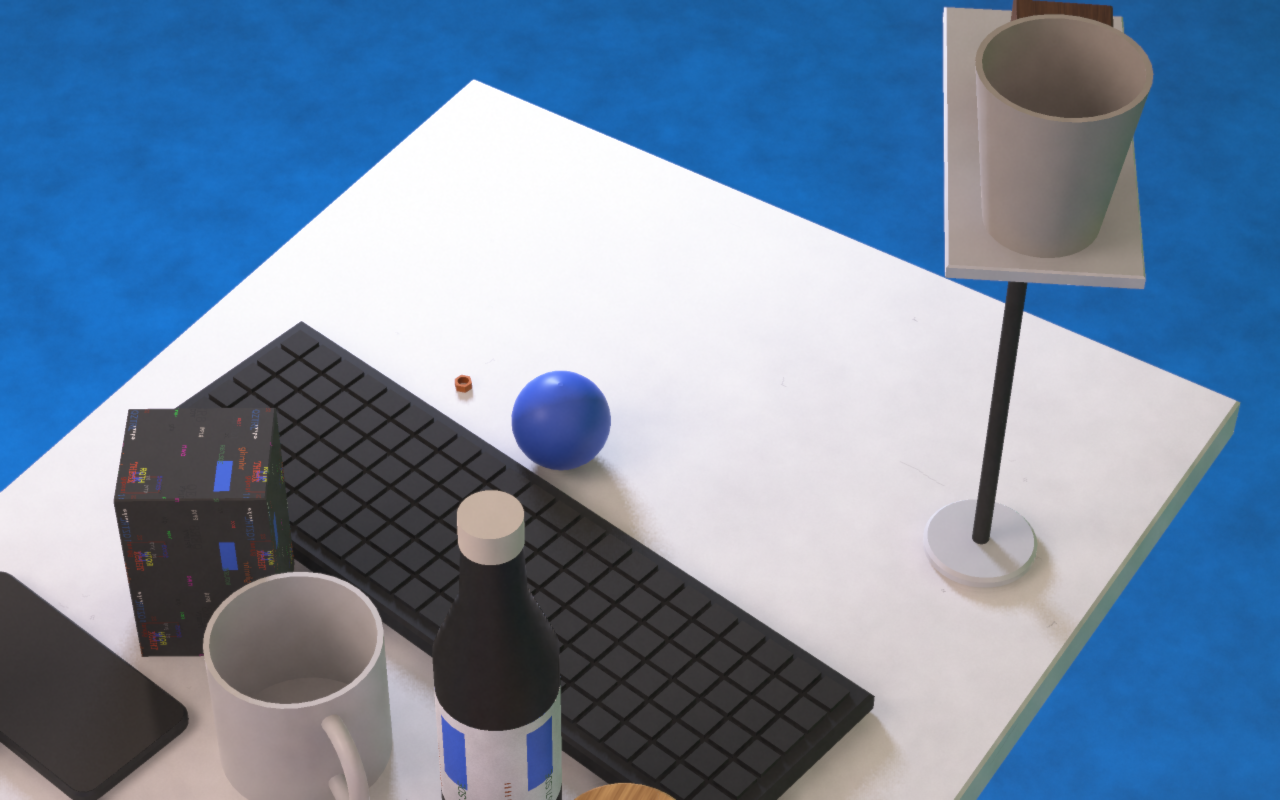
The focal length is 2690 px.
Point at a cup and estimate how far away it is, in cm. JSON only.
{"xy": [1052, 157], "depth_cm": 117.9}
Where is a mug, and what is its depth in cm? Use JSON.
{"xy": [296, 663], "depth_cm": 141.5}
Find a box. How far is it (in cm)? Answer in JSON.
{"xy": [198, 517], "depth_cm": 136.2}
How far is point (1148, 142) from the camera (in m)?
2.863
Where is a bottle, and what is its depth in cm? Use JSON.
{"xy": [496, 667], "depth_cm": 123.5}
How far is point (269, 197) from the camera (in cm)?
278.3
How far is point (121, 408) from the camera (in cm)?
157.3
